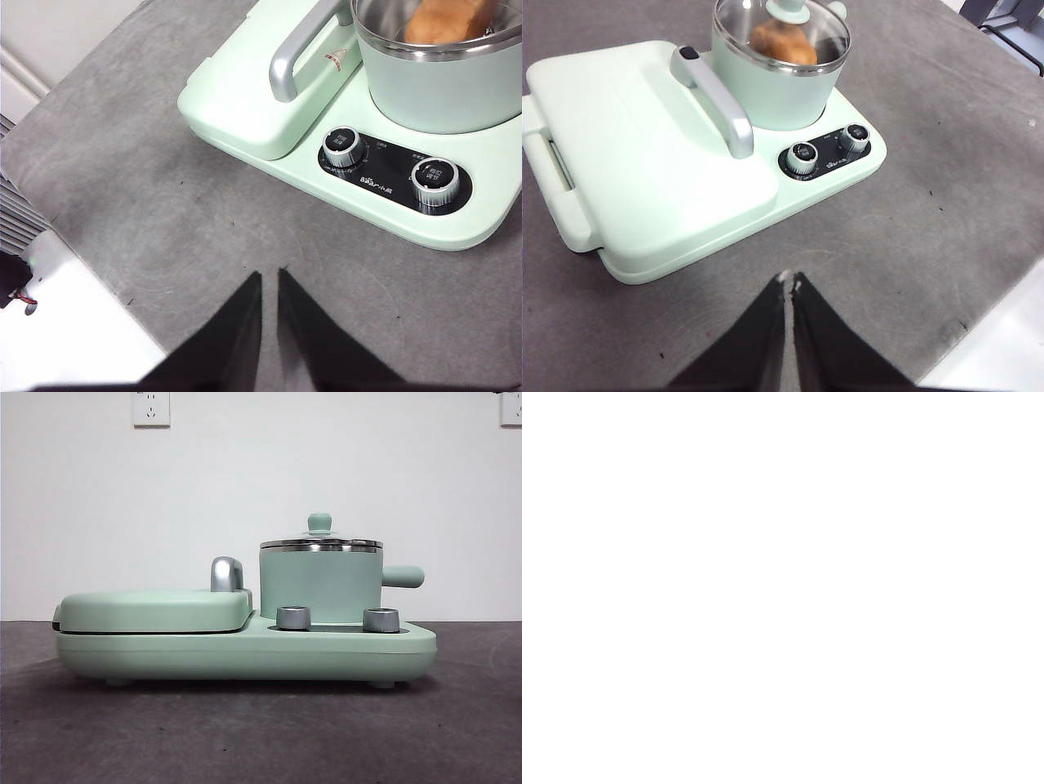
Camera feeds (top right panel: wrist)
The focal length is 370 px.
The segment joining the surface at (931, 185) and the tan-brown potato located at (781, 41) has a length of 11.5 inches.
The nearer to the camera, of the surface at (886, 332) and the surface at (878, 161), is the surface at (886, 332).
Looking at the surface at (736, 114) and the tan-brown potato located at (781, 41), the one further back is the tan-brown potato located at (781, 41).
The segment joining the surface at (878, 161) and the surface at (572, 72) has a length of 13.8 inches.
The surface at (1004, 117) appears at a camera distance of 26.8 inches.
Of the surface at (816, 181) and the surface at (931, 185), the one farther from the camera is the surface at (931, 185).
